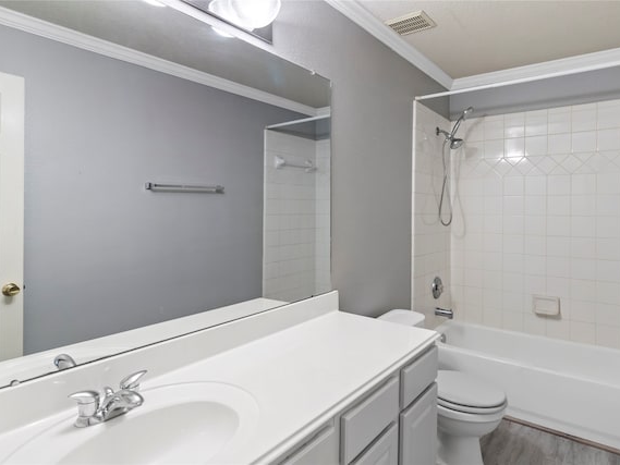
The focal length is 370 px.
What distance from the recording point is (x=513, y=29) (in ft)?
6.96

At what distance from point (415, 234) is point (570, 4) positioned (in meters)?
1.48

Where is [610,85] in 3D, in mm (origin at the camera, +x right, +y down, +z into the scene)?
(2020, -988, 2455)

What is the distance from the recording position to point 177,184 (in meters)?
1.21

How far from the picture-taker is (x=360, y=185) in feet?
6.65

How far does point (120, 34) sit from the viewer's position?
3.52 feet

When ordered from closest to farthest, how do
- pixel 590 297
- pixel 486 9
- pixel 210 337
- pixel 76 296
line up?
pixel 76 296 < pixel 210 337 < pixel 486 9 < pixel 590 297

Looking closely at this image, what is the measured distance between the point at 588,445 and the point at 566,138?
1.96m

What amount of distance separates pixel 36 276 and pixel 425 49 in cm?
240

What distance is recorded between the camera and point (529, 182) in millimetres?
2746

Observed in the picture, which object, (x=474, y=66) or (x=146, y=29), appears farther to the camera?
(x=474, y=66)

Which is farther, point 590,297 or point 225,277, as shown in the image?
point 590,297

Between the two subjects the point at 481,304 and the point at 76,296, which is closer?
the point at 76,296

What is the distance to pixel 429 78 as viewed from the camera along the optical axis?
270cm

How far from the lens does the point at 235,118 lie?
1.42 m

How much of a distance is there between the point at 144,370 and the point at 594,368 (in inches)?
112

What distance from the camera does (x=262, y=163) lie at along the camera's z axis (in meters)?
1.52

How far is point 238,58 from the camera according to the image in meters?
1.40

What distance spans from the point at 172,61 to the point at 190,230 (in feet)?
1.78

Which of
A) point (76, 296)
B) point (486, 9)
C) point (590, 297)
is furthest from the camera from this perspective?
point (590, 297)

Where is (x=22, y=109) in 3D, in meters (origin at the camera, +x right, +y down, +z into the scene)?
(-0.67, -0.29, 0.89)

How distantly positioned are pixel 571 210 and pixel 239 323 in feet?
8.16

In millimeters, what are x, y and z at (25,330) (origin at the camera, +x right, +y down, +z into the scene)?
(-686, 237, 923)
